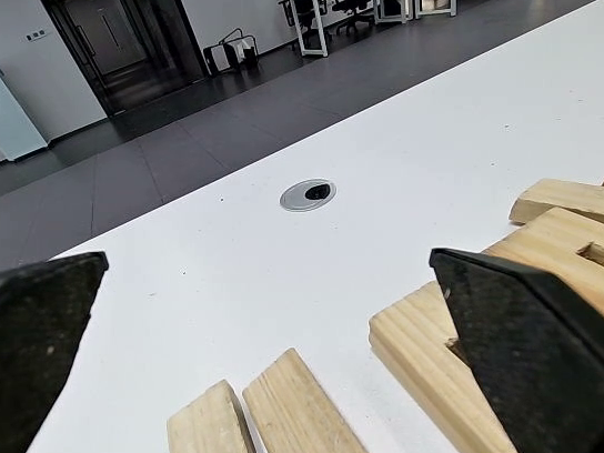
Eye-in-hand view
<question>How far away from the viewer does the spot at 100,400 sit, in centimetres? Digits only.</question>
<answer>22.1</answer>
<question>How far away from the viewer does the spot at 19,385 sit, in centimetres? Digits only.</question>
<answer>6.1</answer>
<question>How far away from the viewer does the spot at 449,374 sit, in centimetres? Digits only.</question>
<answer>14.8</answer>
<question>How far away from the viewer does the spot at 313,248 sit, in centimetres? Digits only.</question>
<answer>30.3</answer>
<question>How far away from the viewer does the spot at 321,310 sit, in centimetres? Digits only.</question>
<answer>23.8</answer>
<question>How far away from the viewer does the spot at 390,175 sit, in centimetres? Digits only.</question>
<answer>37.1</answer>
